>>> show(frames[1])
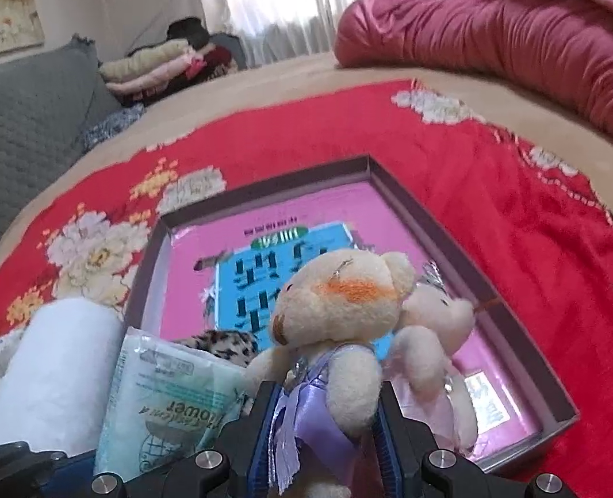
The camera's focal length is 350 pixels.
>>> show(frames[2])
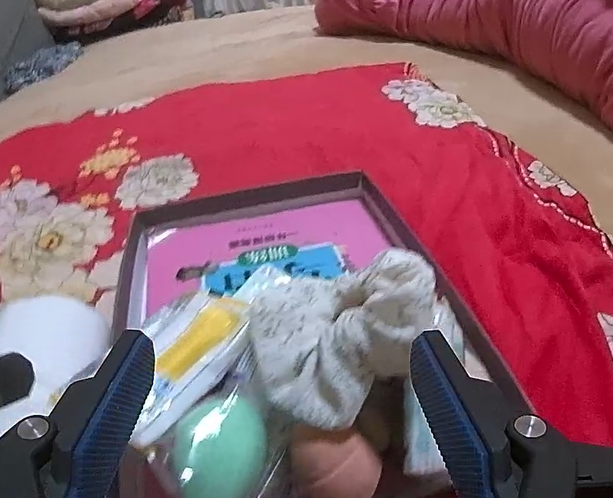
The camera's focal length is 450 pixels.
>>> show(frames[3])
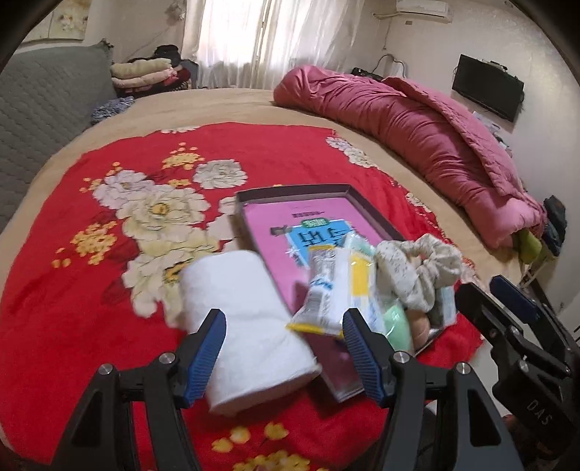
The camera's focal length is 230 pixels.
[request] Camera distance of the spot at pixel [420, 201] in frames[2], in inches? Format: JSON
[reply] {"answer_in": 16.6}
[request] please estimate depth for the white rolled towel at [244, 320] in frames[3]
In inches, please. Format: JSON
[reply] {"answer_in": 5.9}
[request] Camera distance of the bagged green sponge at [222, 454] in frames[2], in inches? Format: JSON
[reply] {"answer_in": 6.7}
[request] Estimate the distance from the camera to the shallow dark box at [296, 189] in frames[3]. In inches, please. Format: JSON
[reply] {"answer_in": 15.0}
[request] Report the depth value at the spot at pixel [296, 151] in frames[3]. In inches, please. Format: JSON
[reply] {"answer_in": 22.6}
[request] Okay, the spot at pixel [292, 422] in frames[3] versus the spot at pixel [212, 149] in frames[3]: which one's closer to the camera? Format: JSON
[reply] {"answer": "spot at pixel [292, 422] in frames[3]"}
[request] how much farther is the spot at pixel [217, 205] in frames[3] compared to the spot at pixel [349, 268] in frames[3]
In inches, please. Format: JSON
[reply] {"answer_in": 5.9}
